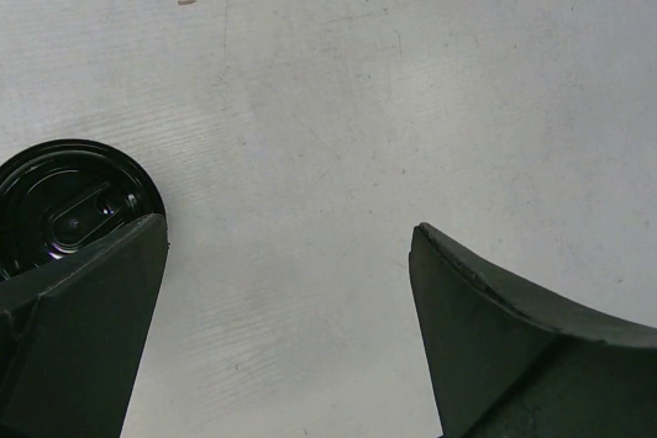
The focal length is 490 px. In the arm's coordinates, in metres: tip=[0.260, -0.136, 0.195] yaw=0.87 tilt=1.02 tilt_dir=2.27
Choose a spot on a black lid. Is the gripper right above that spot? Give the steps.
Black lid: pixel (64, 193)
Spot straight below the gripper: (224, 229)
Offset right in the picture ≈ -0.090 m
Offset up in the picture ≈ 0.018 m
Picture right, in the arm's axes = (cos(yaw), sin(yaw)) = (cos(0.87), sin(0.87)) = (0.645, 0.764)
Picture up, in the arm's axes = (-sin(yaw), cos(yaw)) = (-0.764, 0.645)
Move = offset right · picture right + offset up · picture up = -0.090 · (0.645, 0.764) + 0.018 · (-0.764, 0.645) = (-0.072, -0.057) m
New position = tip + move = (0.260, -0.136) + (-0.072, -0.057) = (0.188, -0.193) m
Length of the move = √((-0.072)² + (-0.057)²) = 0.092 m
Lined up (within 0.02 m)? 0.092 ≥ 0.02, so no
